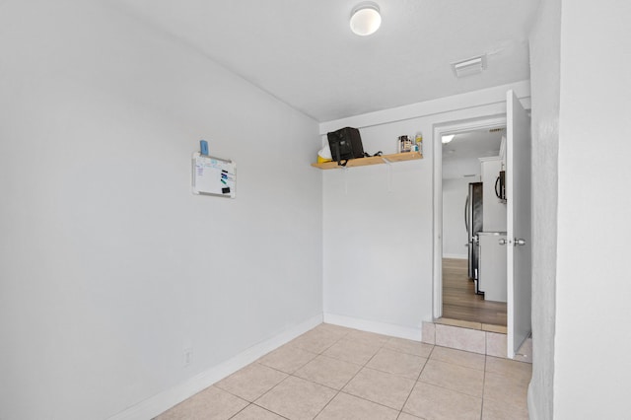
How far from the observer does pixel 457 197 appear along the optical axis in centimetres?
859

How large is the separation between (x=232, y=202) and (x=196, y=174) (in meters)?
0.39

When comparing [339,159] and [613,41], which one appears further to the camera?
[339,159]

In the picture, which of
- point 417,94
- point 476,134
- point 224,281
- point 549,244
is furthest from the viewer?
point 476,134

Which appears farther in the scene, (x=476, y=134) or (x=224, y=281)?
(x=476, y=134)

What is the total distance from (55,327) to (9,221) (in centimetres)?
53

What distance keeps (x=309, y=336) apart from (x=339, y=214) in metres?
1.38

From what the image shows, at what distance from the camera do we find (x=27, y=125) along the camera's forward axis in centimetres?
136

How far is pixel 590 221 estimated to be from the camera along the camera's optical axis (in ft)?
3.72

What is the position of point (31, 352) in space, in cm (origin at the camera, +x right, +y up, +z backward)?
(-127, -64, -135)

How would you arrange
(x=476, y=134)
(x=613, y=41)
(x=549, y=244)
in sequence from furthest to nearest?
(x=476, y=134) → (x=549, y=244) → (x=613, y=41)

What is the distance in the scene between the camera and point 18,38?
1.34 m

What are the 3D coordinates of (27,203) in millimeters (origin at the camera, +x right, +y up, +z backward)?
(-1292, 29, -1356)

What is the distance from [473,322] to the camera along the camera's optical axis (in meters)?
2.84

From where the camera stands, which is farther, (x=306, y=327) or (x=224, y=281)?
(x=306, y=327)

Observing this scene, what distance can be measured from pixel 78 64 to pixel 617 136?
7.82 feet

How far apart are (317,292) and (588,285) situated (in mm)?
2660

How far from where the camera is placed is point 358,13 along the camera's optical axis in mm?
1684

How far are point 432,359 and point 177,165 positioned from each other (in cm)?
256

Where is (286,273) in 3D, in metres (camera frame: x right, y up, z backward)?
(-0.29, -0.63, -3.00)

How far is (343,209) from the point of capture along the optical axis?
354cm

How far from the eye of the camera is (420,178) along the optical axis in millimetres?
3104

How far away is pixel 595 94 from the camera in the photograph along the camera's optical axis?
1122mm
